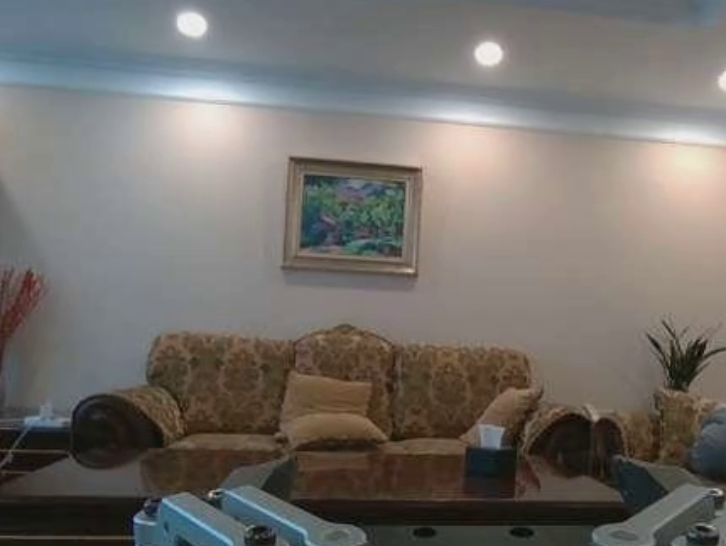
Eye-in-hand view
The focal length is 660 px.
(1) Determine the distance from pixel x=156, y=54 to pixel x=330, y=53. Use m.
Solution: 1.01 m
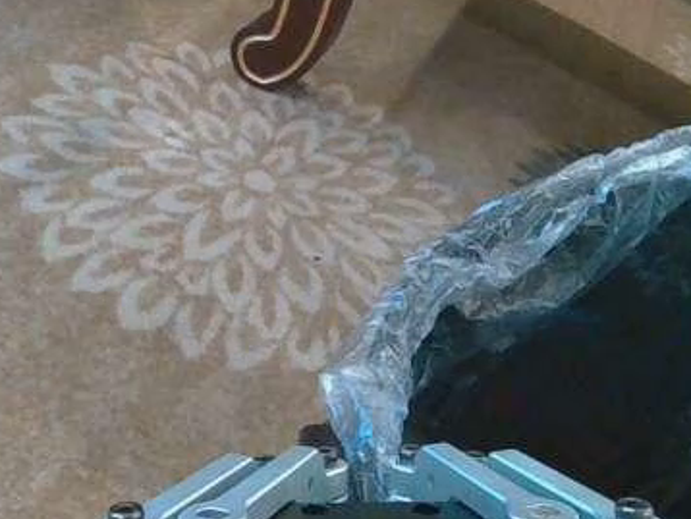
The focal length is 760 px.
(2) Determine the distance from pixel x=456, y=22 to pixel x=114, y=234. Use m.
Solution: 0.71 m
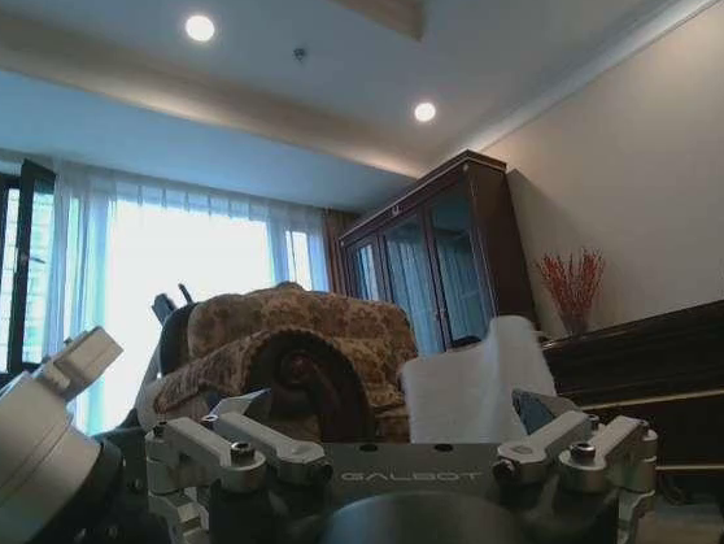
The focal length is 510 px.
(3) Determine the distance from pixel x=466, y=223 to pixel x=535, y=78. Use m.
Solution: 1.10 m
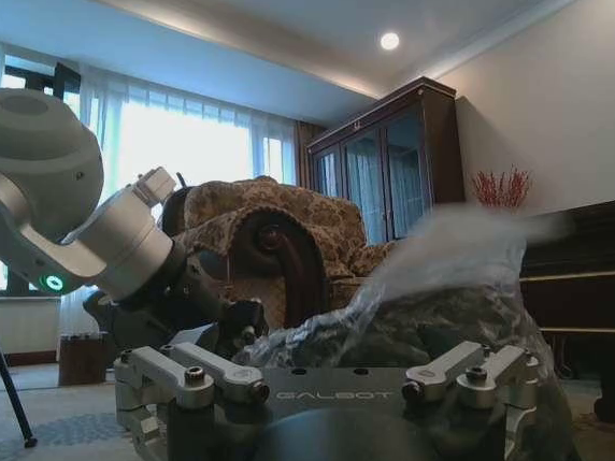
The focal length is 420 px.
(4) Determine the distance from pixel x=409, y=161 to pixel x=131, y=31. Use m.
Solution: 2.28 m
